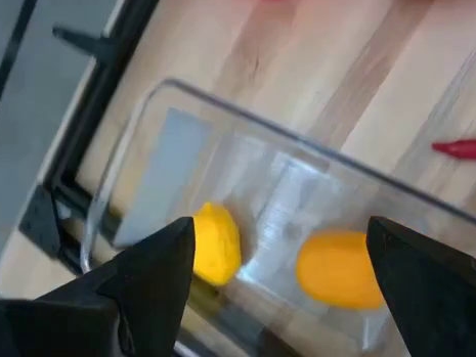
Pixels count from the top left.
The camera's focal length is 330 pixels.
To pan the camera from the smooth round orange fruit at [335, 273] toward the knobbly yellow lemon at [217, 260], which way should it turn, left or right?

left

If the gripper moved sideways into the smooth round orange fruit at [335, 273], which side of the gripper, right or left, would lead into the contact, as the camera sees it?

right

